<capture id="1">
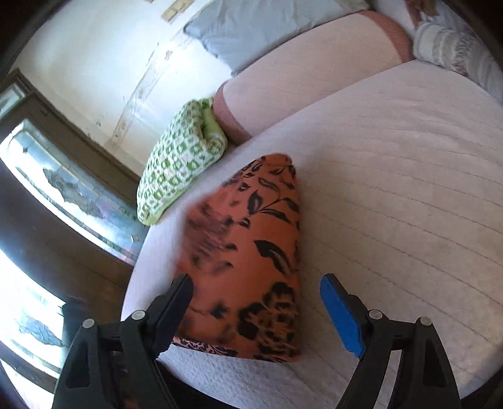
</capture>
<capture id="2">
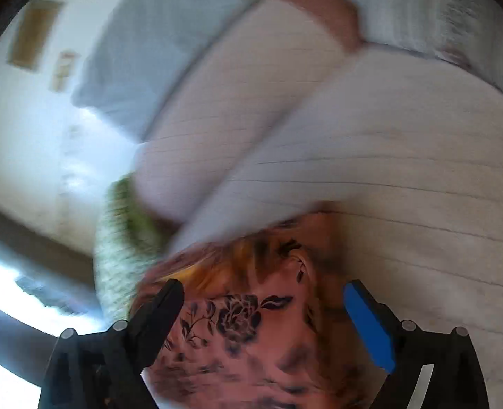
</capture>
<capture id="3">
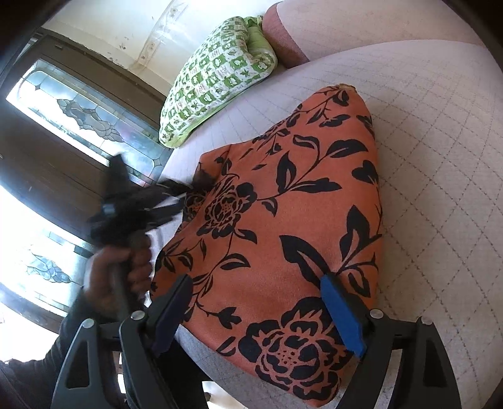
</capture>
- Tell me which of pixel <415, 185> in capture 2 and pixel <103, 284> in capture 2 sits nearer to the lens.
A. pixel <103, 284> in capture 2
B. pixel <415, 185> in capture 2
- B. pixel <415, 185> in capture 2
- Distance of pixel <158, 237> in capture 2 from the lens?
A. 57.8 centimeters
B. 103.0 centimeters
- A. 57.8 centimeters
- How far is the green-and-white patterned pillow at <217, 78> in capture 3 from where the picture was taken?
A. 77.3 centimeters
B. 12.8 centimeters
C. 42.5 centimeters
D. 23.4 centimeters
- C. 42.5 centimeters
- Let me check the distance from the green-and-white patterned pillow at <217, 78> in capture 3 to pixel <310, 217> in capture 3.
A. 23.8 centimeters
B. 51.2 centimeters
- B. 51.2 centimeters
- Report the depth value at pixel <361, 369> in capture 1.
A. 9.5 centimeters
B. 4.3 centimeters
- B. 4.3 centimeters
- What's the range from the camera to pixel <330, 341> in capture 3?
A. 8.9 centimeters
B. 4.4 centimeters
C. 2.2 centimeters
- A. 8.9 centimeters
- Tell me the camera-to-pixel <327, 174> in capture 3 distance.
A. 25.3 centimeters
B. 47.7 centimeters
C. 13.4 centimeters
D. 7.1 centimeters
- C. 13.4 centimeters
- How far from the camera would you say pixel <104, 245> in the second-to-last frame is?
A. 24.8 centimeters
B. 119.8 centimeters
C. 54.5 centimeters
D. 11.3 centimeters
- C. 54.5 centimeters
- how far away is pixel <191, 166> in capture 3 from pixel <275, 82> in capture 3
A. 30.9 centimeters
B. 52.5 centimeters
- A. 30.9 centimeters
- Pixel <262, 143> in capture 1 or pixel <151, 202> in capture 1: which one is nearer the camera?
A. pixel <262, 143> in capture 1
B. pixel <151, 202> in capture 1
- A. pixel <262, 143> in capture 1
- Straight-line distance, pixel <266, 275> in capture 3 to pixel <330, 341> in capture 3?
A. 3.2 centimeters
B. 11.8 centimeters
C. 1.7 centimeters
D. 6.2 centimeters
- D. 6.2 centimeters
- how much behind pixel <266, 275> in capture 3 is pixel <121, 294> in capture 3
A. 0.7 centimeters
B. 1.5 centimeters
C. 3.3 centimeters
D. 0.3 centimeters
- C. 3.3 centimeters
